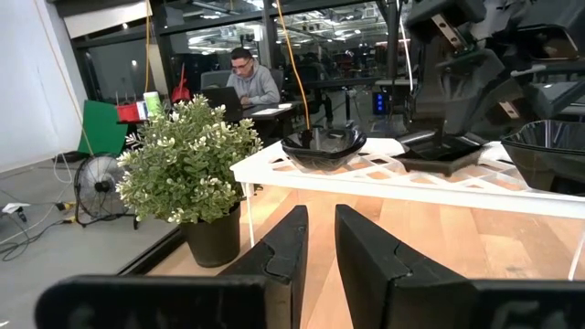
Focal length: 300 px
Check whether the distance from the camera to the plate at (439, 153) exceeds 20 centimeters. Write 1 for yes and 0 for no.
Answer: 1
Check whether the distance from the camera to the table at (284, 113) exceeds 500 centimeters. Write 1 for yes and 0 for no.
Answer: 0
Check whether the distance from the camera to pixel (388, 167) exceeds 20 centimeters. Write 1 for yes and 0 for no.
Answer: 1
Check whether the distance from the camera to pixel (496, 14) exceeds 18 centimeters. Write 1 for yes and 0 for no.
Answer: 1
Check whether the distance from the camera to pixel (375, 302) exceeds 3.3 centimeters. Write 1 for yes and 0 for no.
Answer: 1
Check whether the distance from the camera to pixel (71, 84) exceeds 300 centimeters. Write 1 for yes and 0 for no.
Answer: 1
